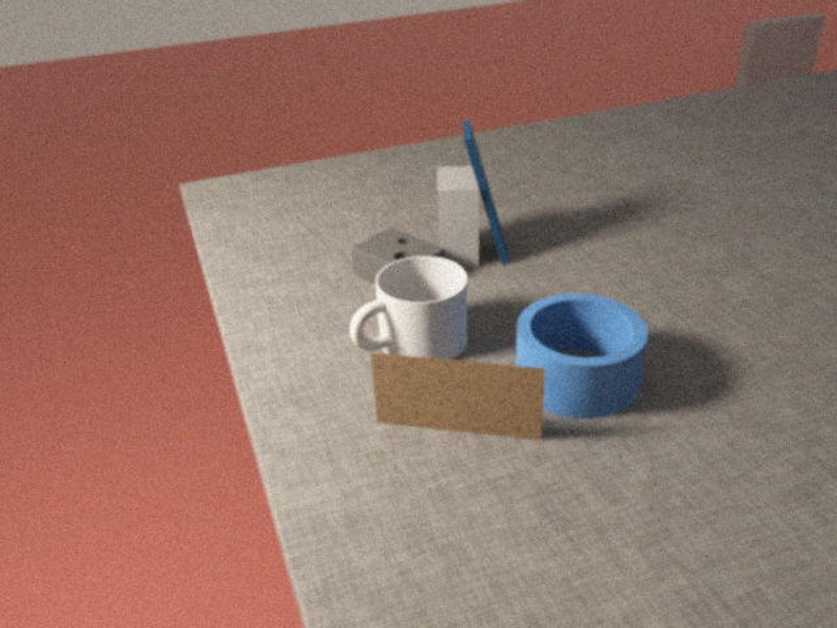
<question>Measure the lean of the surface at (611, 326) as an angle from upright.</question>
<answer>~0 degrees.</answer>
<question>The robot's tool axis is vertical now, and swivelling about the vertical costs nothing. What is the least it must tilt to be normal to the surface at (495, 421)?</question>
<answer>~90 degrees.</answer>
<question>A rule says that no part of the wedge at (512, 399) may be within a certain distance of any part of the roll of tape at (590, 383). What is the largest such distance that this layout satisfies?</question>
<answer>~0.8 in.</answer>
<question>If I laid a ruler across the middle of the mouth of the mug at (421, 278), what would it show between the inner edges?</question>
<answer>~2.8 in.</answer>
